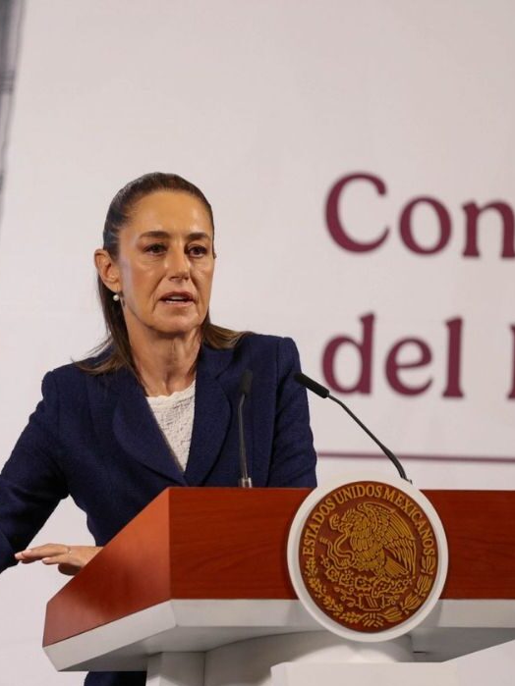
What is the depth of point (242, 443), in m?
6.974
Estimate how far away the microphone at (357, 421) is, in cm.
697.6
